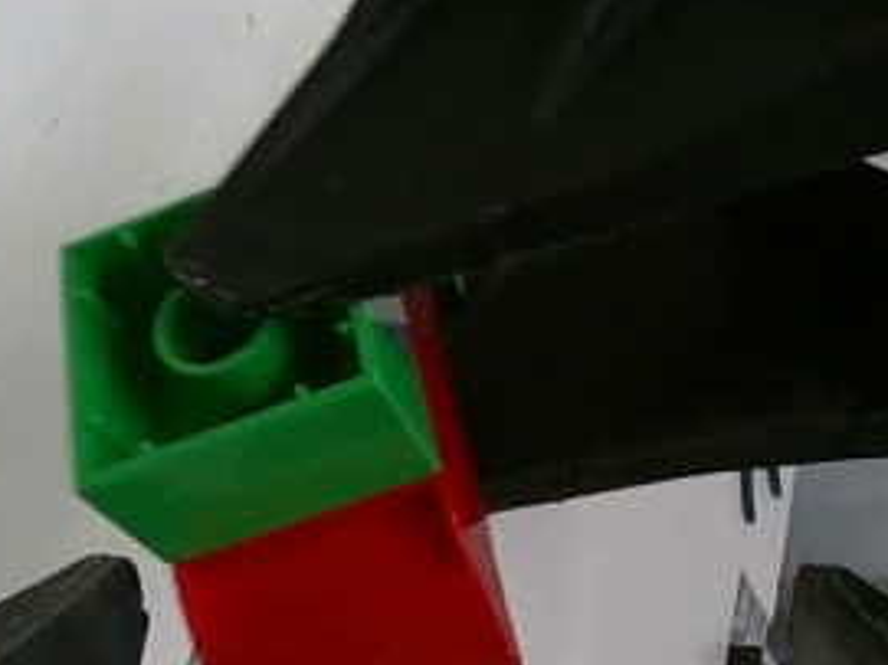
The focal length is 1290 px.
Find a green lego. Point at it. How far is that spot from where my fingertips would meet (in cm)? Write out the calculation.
Where the fingertips would meet: pixel (459, 590), depth ≈ 14.9 cm
Green lego: pixel (221, 430), depth ≈ 11.9 cm
Ahead = object depth − fingertip depth = 11.9 − 14.9 = -3.0 cm
Right of the fingertips ≈ -2.1 cm
Down from the fingertips ≈ -1.8 cm
Straight-line distance = √(ahead² + right² + down²) = √((-3.0)² + (-2.1)² + (-1.8)²) = 4.1 cm
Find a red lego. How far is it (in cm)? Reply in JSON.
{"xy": [352, 614], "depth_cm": 13.4}
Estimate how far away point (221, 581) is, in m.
0.133
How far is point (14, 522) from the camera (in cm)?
42.0
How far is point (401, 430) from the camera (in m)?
0.122
